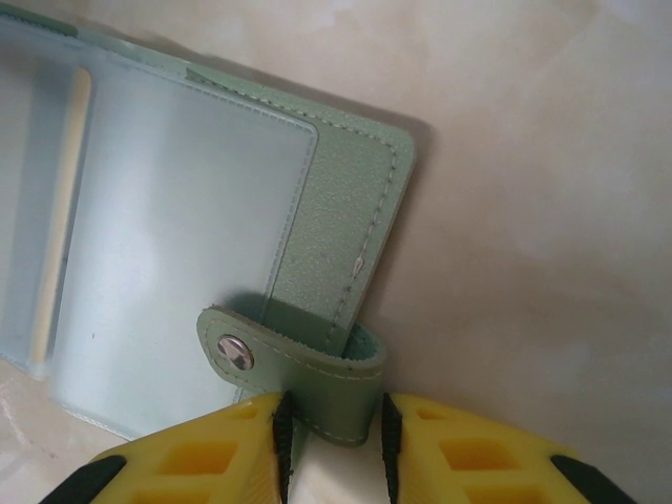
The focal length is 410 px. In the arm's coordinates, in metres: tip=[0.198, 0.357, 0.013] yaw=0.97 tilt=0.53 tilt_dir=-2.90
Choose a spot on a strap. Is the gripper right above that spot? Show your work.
Strap: at (334, 391)
Where the gripper would land: (338, 412)
Offset right in the image: about 0.002 m
Offset up in the image: about 0.009 m
Image right, in the arm's axes = (cos(yaw), sin(yaw)) = (cos(0.97), sin(0.97)) = (0.565, 0.825)
Image up, in the arm's axes = (-sin(yaw), cos(yaw)) = (-0.825, 0.565)
Move = offset right * image right + offset up * image up = 0.002 * (0.565, 0.825) + 0.009 * (-0.825, 0.565) = (-0.006, 0.007) m
New position = tip + move = (0.198, 0.357) + (-0.006, 0.007) = (0.192, 0.364) m
Distance to move = sqrt((-0.006)^2 + 0.007^2) = 0.009 m
Lined up (within 0.02 m)? 0.009 < 0.02, so yes
